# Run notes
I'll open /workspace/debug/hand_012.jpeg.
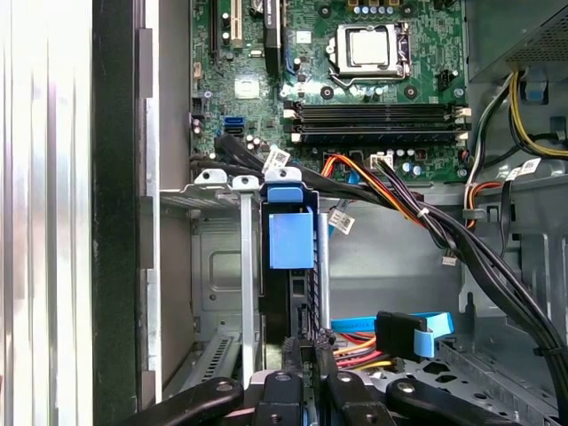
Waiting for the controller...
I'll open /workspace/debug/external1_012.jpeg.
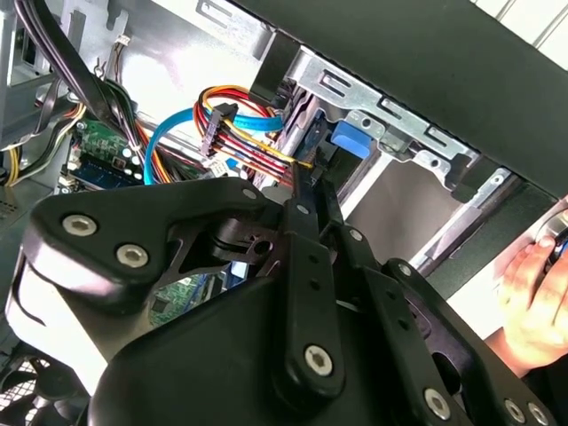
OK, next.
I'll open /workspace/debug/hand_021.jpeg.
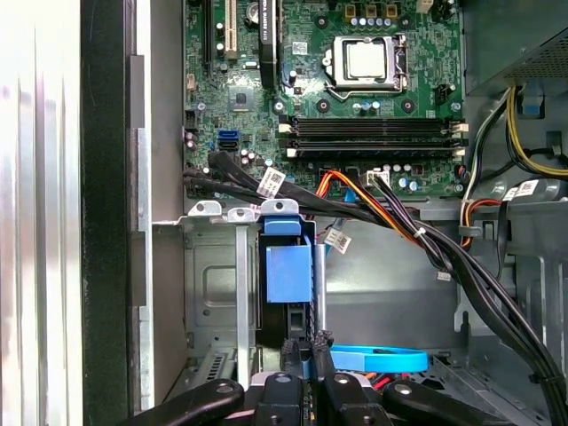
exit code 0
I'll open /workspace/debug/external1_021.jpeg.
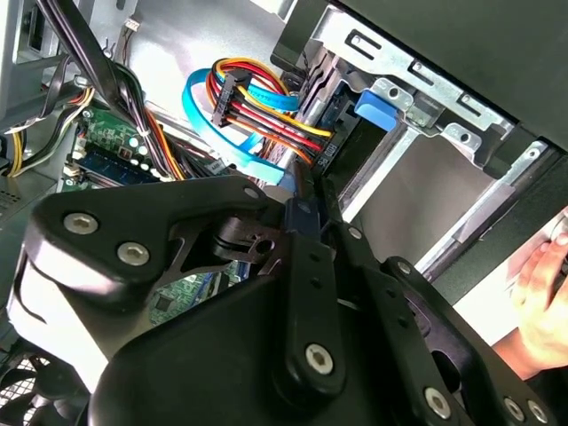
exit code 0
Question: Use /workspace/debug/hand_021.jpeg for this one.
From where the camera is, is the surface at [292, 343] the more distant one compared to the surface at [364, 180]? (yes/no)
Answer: No.

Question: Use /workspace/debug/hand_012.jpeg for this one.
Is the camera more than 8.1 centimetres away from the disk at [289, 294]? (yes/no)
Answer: Yes.

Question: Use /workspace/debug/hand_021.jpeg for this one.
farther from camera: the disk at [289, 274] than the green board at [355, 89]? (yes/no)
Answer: No.

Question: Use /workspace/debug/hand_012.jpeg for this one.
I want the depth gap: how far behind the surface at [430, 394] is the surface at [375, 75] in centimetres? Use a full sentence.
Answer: The extra depth of the surface at [375, 75] over the surface at [430, 394] is 20.8 centimetres.

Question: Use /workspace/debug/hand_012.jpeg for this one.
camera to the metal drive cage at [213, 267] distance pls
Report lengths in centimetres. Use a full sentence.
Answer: Along the camera's viewing axis, the metal drive cage at [213, 267] is 31.7 centimetres out.

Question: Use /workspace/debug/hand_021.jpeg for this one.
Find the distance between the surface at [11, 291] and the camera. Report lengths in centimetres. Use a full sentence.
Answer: Seen from the camera, the surface at [11, 291] lies at a depth of 31.1 centimetres.

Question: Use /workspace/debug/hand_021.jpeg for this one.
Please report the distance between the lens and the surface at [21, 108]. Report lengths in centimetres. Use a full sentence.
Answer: Seen from the camera, the surface at [21, 108] lies at a depth of 31.2 centimetres.

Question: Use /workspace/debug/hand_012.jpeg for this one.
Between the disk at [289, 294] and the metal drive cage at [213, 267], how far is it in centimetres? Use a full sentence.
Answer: The distance from the metal drive cage at [213, 267] to the disk at [289, 294] is 16.1 centimetres.

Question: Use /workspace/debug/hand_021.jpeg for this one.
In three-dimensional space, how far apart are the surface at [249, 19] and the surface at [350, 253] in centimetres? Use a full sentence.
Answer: The segment joining the surface at [249, 19] and the surface at [350, 253] has a length of 22.4 centimetres.

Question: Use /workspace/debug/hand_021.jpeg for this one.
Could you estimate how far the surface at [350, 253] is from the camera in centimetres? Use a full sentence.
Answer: The surface at [350, 253] has a depth from the camera of 32.2 centimetres.

